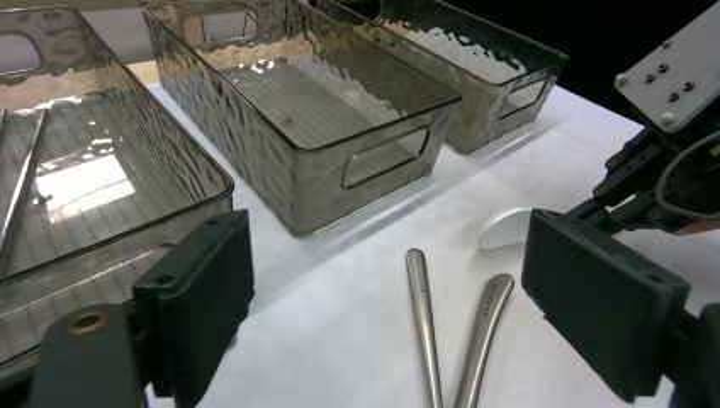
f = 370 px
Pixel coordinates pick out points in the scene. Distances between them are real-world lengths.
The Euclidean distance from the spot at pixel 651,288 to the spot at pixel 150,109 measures 26.2 cm.
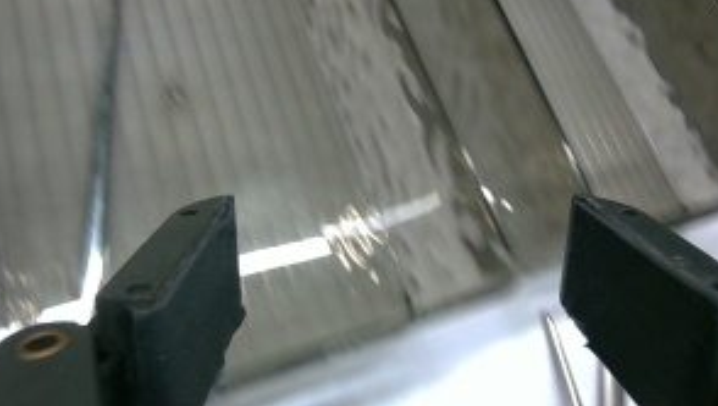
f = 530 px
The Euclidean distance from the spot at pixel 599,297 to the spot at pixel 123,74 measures 21.5 cm.
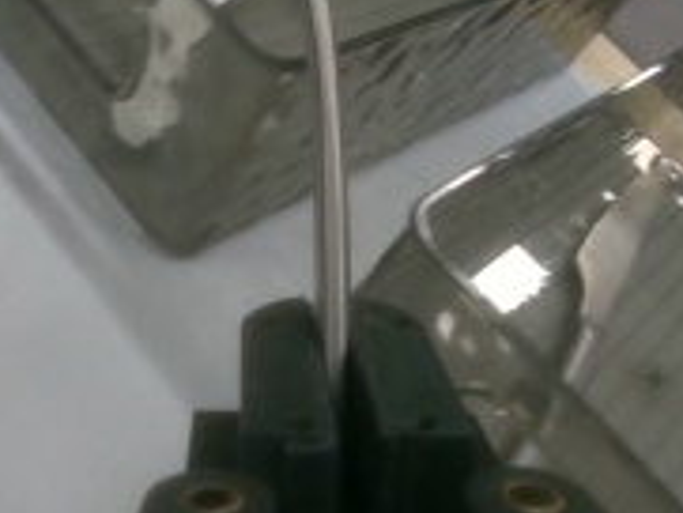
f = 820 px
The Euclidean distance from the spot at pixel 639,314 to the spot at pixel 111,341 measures 20.4 cm.
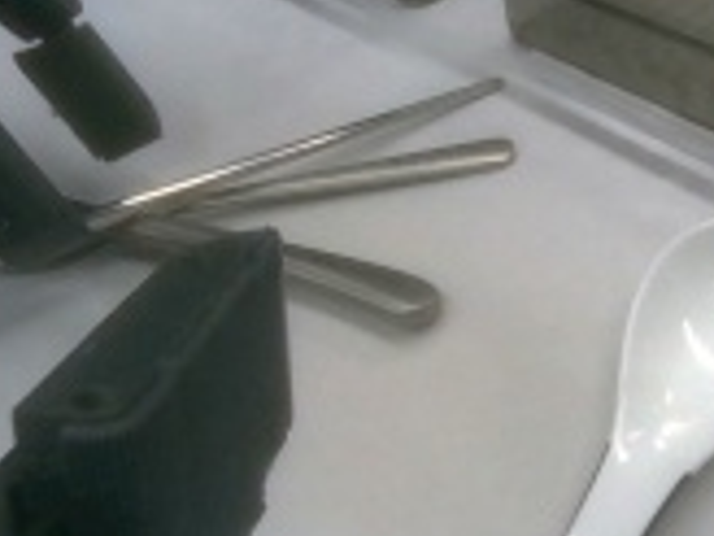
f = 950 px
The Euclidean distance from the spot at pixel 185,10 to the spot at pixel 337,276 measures 19.5 cm.
